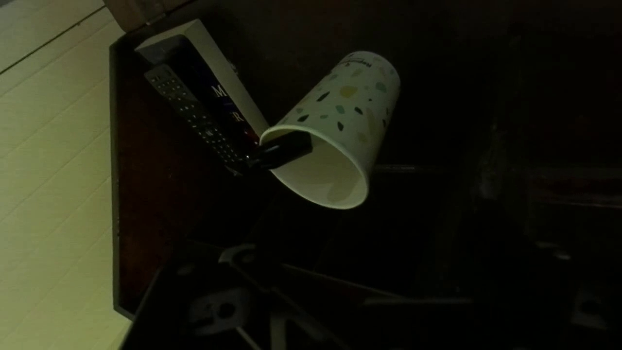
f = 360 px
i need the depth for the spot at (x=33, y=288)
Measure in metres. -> about 0.77 metres
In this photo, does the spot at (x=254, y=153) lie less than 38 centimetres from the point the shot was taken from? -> yes
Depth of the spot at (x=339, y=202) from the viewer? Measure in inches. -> about 11 inches
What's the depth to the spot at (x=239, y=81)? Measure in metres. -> about 0.41 metres
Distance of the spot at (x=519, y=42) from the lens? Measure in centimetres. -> about 23 centimetres
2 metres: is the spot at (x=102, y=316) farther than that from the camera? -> no
